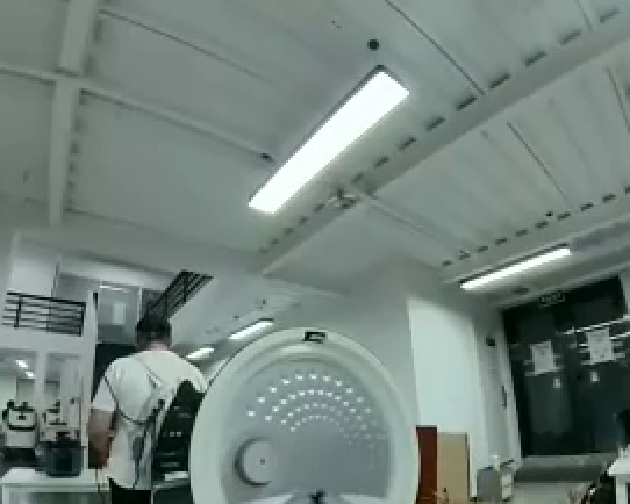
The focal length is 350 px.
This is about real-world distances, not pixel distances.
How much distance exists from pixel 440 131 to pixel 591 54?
0.980 m

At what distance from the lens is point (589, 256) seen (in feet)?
11.404

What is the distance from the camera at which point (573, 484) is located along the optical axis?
301.8cm

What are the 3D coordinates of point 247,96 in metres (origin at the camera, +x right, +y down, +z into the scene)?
(-0.378, -0.902, 1.973)

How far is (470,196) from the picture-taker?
2935mm

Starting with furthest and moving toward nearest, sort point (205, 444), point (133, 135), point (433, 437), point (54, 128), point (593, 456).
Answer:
point (593, 456) > point (433, 437) > point (133, 135) > point (54, 128) > point (205, 444)

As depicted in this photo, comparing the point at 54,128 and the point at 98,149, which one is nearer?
the point at 54,128

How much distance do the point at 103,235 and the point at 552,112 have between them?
11.711ft

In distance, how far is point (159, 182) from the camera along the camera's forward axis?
8.392ft

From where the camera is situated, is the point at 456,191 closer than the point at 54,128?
No

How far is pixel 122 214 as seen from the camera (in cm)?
286.3

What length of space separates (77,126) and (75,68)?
2.059 feet

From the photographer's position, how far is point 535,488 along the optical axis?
3198 mm

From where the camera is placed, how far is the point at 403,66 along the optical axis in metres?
1.840

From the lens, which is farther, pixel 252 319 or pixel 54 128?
pixel 252 319

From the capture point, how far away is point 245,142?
225.1 cm

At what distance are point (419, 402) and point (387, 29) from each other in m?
3.096

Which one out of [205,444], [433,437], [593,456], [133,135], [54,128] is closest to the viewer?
[205,444]

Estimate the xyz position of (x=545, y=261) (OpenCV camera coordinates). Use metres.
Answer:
(2.174, 0.016, 3.006)

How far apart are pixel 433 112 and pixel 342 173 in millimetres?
787

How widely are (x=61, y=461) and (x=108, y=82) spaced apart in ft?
7.489

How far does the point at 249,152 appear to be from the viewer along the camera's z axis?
2378 millimetres

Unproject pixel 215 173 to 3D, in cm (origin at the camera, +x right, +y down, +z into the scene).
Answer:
(-72.3, -59.3, 254.1)
